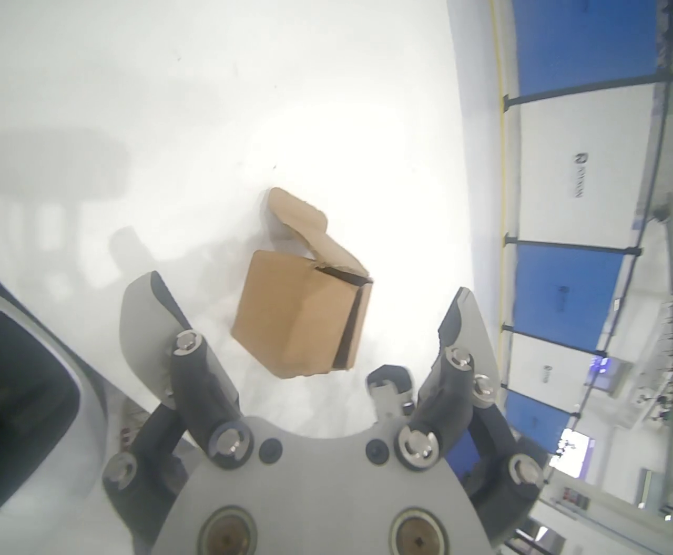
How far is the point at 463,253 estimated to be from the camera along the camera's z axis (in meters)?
0.558

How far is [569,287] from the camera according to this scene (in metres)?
2.664

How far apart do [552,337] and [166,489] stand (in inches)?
168.28

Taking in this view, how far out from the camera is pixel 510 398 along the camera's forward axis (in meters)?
4.019

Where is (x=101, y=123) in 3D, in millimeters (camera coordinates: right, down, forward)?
(-138, -94, 143)

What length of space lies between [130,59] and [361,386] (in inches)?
16.78

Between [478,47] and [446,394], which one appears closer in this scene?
[446,394]

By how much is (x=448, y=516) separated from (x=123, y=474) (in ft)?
0.265

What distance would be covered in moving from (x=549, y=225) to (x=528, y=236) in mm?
242

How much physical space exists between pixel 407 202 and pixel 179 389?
1.232 feet

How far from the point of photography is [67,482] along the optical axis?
14.42 inches

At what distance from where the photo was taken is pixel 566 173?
2.185 metres

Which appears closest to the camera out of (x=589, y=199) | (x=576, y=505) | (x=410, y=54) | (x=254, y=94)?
(x=254, y=94)

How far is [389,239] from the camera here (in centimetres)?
36.3

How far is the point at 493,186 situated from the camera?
7.992 feet

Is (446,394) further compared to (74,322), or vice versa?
(74,322)

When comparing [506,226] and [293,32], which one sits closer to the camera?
[293,32]

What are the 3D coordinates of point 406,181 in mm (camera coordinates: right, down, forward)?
(116, -140, 365)

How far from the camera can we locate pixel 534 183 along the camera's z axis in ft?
7.980

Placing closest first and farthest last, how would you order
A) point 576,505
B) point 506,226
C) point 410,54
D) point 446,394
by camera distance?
point 446,394 → point 410,54 → point 506,226 → point 576,505

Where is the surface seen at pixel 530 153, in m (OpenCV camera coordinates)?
(1.977, -1.204, 2.333)

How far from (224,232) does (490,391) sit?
202 millimetres

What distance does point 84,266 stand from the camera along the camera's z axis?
152 millimetres
